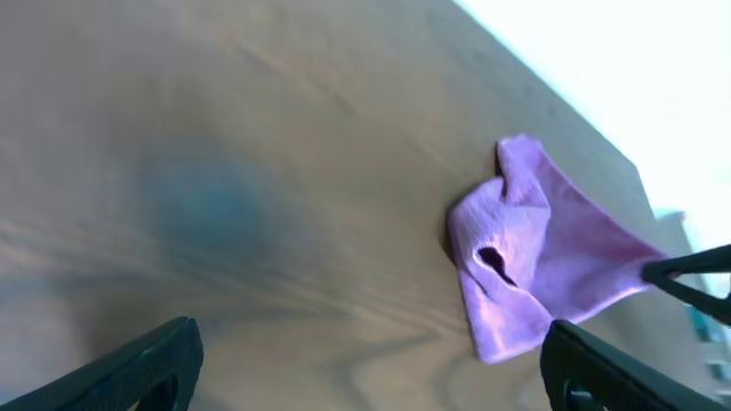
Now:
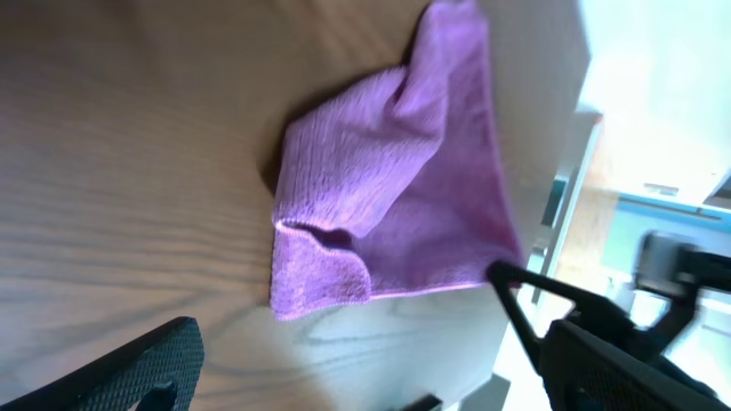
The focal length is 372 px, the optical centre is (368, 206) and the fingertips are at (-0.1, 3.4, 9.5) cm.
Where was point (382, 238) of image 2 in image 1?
[541, 291]
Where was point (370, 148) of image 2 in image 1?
[508, 208]
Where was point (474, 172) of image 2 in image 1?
[586, 222]
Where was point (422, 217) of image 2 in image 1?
[563, 267]
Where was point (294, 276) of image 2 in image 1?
[488, 324]
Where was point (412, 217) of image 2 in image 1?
[556, 270]
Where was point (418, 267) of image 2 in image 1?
[583, 295]
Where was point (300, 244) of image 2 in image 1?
[484, 293]
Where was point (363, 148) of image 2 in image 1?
[504, 209]
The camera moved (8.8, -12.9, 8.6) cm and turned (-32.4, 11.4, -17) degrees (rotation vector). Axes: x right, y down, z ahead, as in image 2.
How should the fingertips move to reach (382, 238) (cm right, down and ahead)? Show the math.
Same point in image 1: (541, 291)
Lens distortion: small
With the camera's turn undone = (541, 291) rotated by (32.4, -11.4, 17) degrees = (458, 113)
Disparity in y = 113 - 238 = -125 px
Pixels from centre = 113 - 206 = -93 px
Depth = (focal length * move down - pixels from centre * move ahead) / disparity = (372 * (-12.9) - (-93) * 8.6) / (-125) = (-4798.8 - (-799.8)) / (-125) = -3999 / (-125) = 32.0 cm
Right of the camera = (x - centre x) * depth / focal length = (382 - 368) * 32.0 / 372 = 1.2 cm
Down from the camera = (y - centre y) * depth / focal length = (238 - 206) * 32.0 / 372 = 2.8 cm
From the fingertips = (right, down, depth) - fingertips = (1.2, 2.8, 32.0) - (-0.1, 3.4, 9.5) = (1.3, -0.6, 22.5) cm
Would closing now pinch that exact spot? no
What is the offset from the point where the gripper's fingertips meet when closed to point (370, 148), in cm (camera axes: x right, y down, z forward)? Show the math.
Same point in image 1: (508, 208)
Lens distortion: small
With the camera's turn undone = (508, 208) rotated by (32.4, -11.4, 17) degrees = (467, 20)
Disparity in y = 20 - 148 = -128 px
Pixels from centre = 20 - 206 = -186 px
Depth = (focal length * move down - pixels from centre * move ahead) / disparity = (372 * (-12.9) - (-186) * 8.6) / (-128) = (-4798.8 - (-1599.6)) / (-128) = -3199.2 / (-128) = 25.0 cm
Right of the camera = (x - centre x) * depth / focal length = (370 - 368) * 25.0 / 372 = 0.1 cm
Down from the camera = (y - centre y) * depth / focal length = (148 - 206) * 25.0 / 372 = -3.9 cm
From the fingertips = (right, down, depth) - fingertips = (0.1, -3.9, 25.0) - (-0.1, 3.4, 9.5) = (0.2, -7.3, 15.5) cm
Would closing now pinch that exact spot? no
